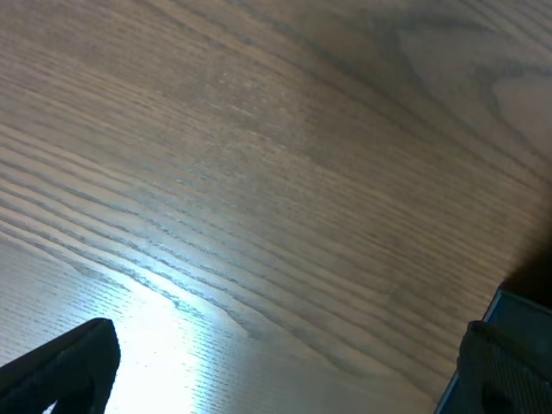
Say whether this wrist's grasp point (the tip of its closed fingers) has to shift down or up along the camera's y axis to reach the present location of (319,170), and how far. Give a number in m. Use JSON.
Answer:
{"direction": "up", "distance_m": 0.061}

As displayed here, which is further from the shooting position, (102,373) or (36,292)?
(36,292)

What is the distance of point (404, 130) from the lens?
0.28 m

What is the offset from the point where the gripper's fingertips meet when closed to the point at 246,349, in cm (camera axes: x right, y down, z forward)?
(-2.4, 7.6, 19.3)

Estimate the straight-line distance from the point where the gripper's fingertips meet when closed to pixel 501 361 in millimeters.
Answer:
49

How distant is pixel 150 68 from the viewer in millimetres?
268

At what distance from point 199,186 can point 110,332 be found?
0.19 metres

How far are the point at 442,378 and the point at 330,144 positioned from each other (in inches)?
8.28

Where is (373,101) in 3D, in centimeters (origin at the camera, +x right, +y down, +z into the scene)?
(7.3, -7.9, 27.8)

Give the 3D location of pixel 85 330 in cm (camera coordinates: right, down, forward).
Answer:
(-4.3, 2.8, 8.5)

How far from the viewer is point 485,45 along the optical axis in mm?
279

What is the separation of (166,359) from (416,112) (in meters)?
0.27

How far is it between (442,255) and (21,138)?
0.32 meters

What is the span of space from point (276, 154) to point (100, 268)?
155mm

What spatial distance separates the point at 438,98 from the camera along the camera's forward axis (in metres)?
0.28

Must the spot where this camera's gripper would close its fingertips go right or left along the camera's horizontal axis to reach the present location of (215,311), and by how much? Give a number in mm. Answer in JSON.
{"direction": "left", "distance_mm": 47}

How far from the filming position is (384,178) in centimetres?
28.3

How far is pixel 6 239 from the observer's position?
273mm

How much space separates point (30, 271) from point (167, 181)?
0.394 ft

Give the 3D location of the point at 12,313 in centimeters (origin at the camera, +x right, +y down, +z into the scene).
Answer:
(-19.4, 7.8, 27.7)

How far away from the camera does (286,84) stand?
0.27 metres

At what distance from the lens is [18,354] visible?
28.0cm

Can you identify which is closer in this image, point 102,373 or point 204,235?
point 102,373

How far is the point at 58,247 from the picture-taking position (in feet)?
0.90

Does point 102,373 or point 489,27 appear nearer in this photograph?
point 102,373
